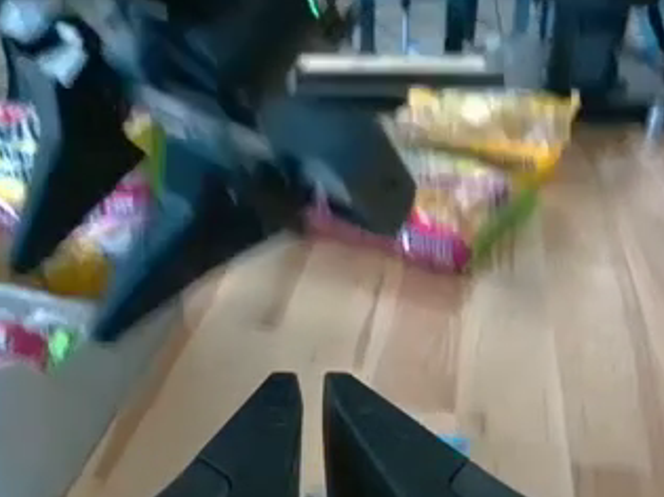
the spot at pixel (334, 3) distance from lens: 24 cm
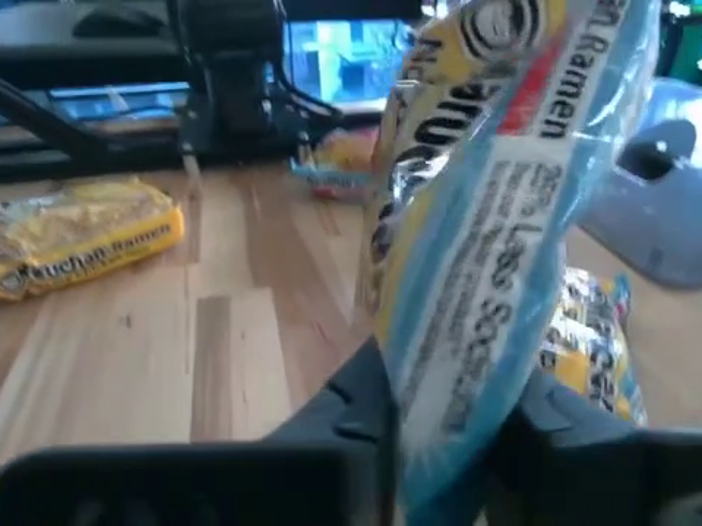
the spot at pixel (495, 380) distance from lens: 7 cm
